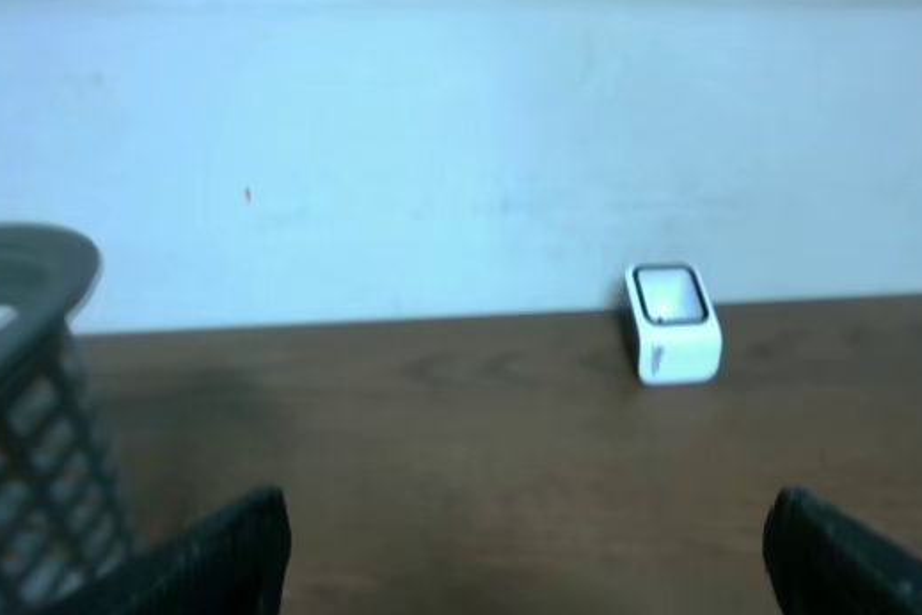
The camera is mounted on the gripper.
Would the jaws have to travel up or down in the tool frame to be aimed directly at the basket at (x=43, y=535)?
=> down
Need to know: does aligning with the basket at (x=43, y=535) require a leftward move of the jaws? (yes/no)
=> Yes
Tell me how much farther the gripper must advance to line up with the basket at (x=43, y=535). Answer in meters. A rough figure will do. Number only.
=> 0.11
